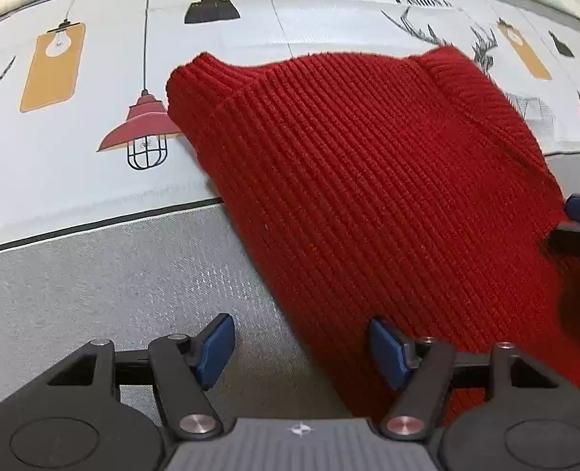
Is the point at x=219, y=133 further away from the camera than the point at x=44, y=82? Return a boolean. False
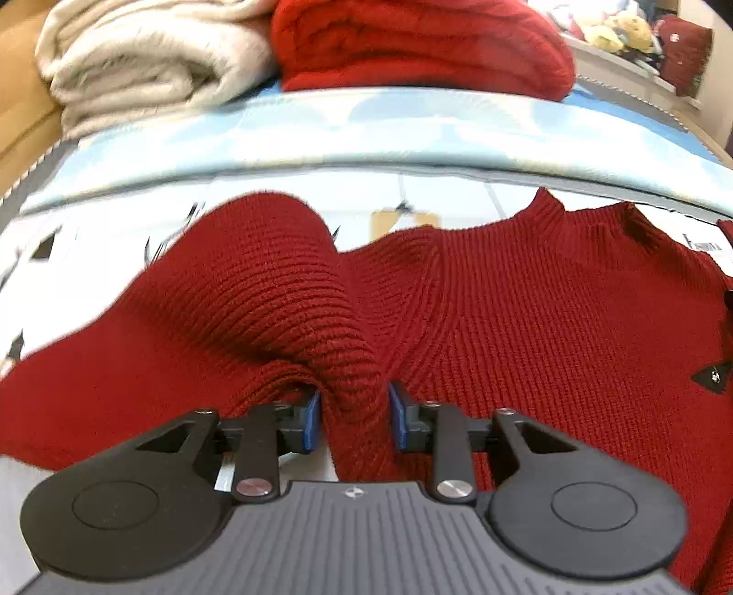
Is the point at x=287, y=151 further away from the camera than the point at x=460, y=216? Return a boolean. True
